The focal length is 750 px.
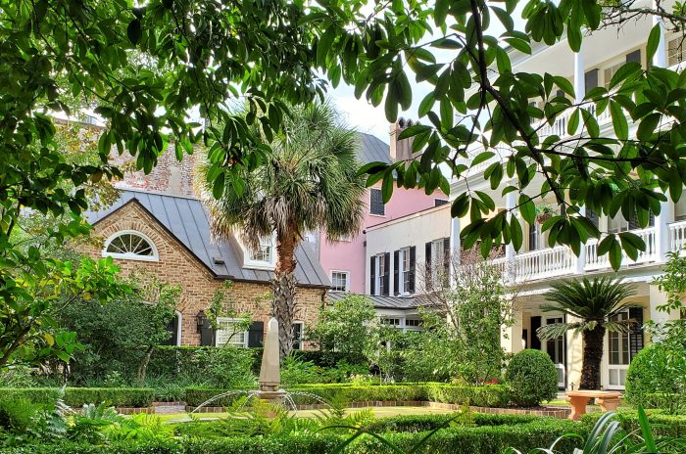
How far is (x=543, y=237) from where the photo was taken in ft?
73.7

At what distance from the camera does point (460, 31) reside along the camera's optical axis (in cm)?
223

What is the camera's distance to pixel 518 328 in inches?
910

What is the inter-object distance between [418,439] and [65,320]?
13355mm

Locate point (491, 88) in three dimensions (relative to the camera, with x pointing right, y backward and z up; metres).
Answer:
(0.43, -2.18, 0.40)

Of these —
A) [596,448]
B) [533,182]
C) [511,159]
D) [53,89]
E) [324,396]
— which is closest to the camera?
[596,448]

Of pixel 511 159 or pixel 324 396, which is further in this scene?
pixel 324 396

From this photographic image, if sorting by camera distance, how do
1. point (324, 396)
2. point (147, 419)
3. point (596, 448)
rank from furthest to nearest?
point (324, 396) > point (147, 419) > point (596, 448)

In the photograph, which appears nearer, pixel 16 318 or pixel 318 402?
pixel 16 318

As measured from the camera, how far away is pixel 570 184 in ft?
9.30

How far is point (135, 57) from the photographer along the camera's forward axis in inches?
565

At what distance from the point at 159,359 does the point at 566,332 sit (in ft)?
37.2

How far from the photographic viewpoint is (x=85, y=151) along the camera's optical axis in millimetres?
15078

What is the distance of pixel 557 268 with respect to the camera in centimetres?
2014

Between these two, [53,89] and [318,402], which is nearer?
[53,89]

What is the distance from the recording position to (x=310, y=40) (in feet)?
15.2

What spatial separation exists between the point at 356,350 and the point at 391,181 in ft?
68.2

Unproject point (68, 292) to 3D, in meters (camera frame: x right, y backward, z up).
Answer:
(-1.61, -4.40, -0.38)

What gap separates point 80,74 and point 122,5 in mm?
1034

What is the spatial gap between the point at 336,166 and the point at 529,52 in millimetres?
18230

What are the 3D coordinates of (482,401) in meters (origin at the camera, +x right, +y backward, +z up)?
(3.21, -17.30, -4.03)

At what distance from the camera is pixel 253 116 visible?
3764 mm

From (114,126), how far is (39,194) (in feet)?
1.57
